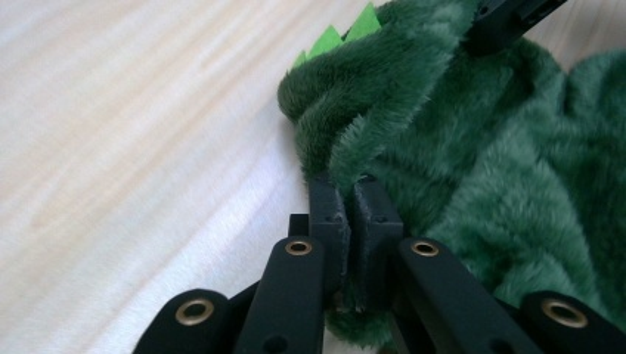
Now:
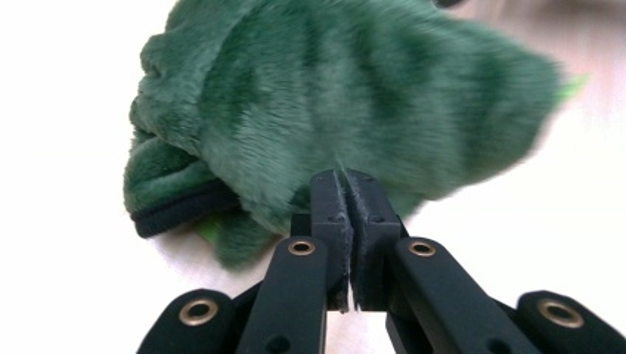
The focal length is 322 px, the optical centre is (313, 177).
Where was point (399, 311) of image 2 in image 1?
on the gripper
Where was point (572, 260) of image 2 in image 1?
out of view
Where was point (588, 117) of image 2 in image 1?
out of view
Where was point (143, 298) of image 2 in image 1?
out of view
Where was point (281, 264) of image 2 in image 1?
on the gripper
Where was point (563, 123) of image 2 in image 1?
out of view
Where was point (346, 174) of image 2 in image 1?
moved
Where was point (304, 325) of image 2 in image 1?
on the gripper
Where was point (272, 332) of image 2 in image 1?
on the gripper
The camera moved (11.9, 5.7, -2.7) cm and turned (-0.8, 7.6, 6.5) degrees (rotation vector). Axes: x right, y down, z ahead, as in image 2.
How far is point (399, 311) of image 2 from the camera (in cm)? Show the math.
Match in image 1: it moves with the camera, so can't triangulate
Depth by eye ~ 7.3 cm
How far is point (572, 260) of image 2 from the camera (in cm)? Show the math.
Match in image 1: out of view, so can't triangulate
Depth by eye ~ 15.3 cm
